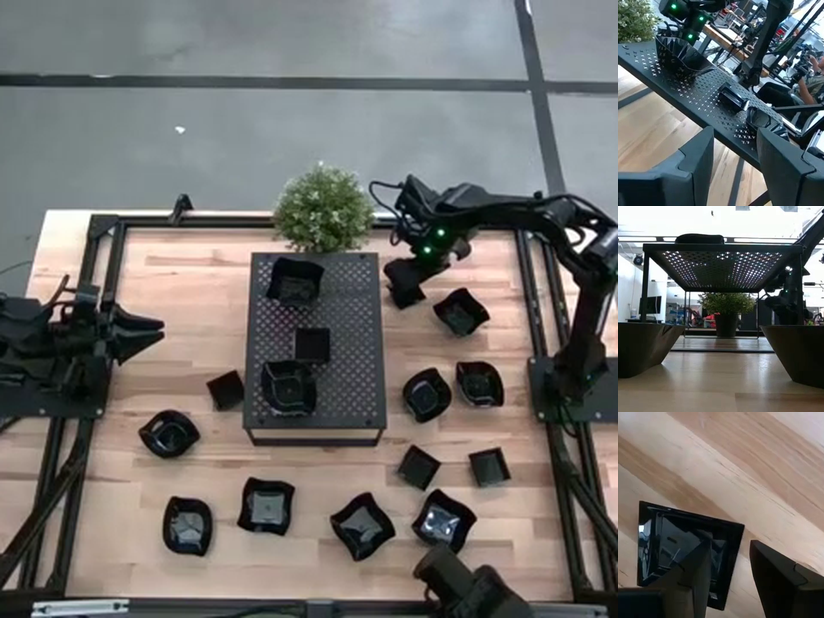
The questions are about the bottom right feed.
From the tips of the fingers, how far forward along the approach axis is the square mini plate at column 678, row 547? 2.0 centimetres
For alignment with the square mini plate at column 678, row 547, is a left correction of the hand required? yes
